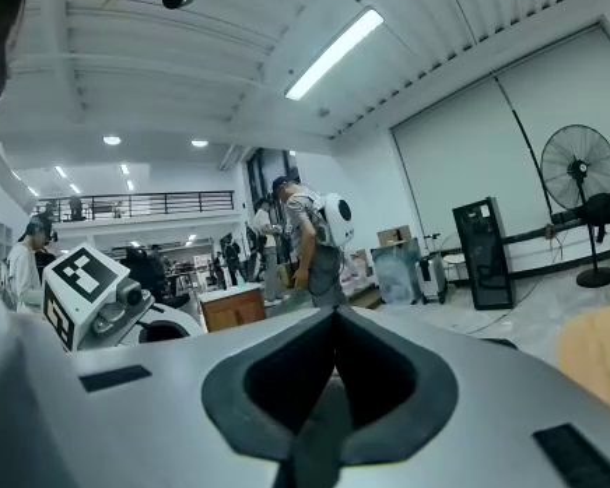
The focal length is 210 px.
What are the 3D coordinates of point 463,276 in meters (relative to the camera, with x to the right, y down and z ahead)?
(2.070, 0.507, 2.359)

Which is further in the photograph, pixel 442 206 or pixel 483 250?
pixel 442 206

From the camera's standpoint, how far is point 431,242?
2790 millimetres

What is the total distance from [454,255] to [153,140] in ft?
24.801

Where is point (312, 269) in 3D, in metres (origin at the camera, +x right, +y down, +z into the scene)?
(0.061, 0.207, 1.744)

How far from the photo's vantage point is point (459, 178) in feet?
7.662

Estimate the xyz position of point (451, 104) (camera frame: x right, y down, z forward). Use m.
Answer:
(2.045, -1.929, 2.110)

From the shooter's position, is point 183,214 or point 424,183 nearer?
point 424,183

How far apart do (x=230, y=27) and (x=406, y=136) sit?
2.821 metres

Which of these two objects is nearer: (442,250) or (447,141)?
(447,141)

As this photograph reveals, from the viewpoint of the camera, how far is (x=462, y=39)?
4.414ft

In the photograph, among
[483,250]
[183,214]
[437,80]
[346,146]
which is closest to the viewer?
[483,250]

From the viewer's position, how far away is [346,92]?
2.399m

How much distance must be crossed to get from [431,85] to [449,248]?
2.376 m

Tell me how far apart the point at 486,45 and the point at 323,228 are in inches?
121.11

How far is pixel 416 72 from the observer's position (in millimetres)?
2000

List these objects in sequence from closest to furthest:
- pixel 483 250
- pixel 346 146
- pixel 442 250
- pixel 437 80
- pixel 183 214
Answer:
pixel 483 250 → pixel 437 80 → pixel 442 250 → pixel 346 146 → pixel 183 214

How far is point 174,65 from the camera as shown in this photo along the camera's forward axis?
4.740 ft

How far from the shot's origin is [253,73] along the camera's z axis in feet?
5.970

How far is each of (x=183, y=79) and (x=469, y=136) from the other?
140.68 inches

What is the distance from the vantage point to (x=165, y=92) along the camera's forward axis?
178.3 cm

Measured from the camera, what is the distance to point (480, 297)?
166.5 cm

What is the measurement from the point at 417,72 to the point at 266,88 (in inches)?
81.96
